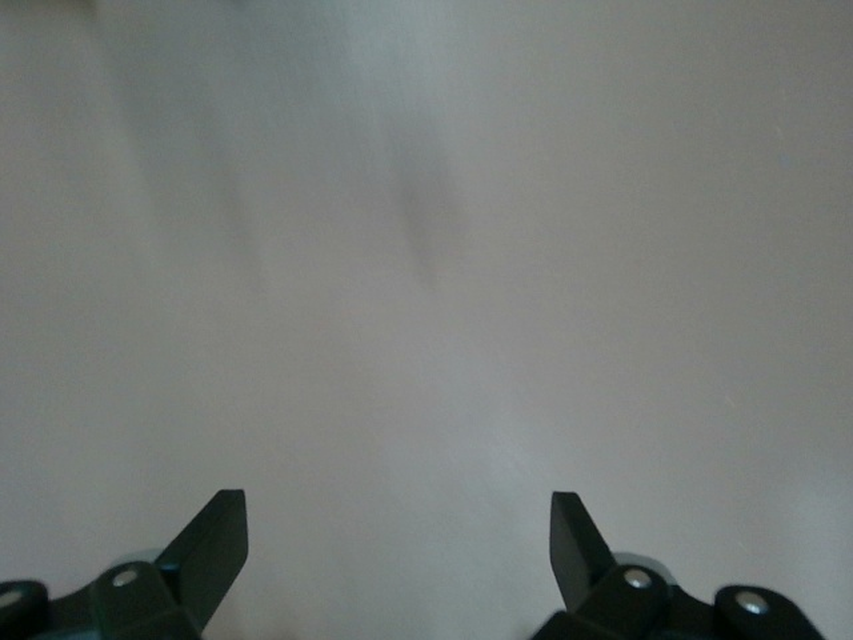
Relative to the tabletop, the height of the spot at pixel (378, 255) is 0 mm.
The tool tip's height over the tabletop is 145 mm.
